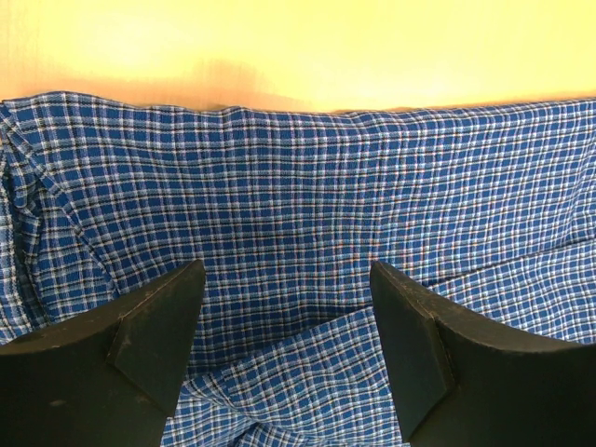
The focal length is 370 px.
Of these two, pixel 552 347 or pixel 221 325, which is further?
pixel 221 325

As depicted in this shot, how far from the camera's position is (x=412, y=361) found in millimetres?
99

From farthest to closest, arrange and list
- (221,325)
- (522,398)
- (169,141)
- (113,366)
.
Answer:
(221,325) → (169,141) → (113,366) → (522,398)

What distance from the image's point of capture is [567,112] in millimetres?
177

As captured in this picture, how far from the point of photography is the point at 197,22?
136 mm

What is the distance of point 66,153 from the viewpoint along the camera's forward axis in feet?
0.384

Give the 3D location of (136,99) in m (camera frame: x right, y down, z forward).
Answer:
(-0.063, -0.050, 0.139)

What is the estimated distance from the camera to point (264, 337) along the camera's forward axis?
6.65 inches

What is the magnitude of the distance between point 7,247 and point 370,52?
154mm

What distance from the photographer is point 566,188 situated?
0.193 meters

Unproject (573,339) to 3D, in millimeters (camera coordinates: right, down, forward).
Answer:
(155, 63, 205)

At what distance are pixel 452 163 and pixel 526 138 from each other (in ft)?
0.141

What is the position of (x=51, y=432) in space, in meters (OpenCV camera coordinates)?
(-0.045, 0.037, 0.065)

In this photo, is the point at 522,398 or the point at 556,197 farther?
the point at 556,197

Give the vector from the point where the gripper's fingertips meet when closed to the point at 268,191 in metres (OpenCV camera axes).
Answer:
(-0.007, -0.032, 0.001)

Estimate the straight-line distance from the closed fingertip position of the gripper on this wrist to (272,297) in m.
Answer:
0.025

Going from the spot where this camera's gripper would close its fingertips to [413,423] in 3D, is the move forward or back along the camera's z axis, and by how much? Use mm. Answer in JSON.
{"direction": "back", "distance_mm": 50}

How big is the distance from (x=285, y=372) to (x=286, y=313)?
0.086ft

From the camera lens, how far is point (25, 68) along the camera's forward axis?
0.415 ft

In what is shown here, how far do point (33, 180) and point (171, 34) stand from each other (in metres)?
0.071

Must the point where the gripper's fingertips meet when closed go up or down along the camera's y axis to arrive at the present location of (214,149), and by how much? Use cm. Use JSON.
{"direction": "up", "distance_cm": 4.6}

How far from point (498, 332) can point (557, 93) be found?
0.561 ft

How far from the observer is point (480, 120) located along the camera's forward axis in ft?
0.543

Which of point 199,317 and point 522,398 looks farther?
point 199,317

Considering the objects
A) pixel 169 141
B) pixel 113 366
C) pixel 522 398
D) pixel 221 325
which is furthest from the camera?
pixel 221 325

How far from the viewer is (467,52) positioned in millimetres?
167

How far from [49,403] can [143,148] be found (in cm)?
8.9
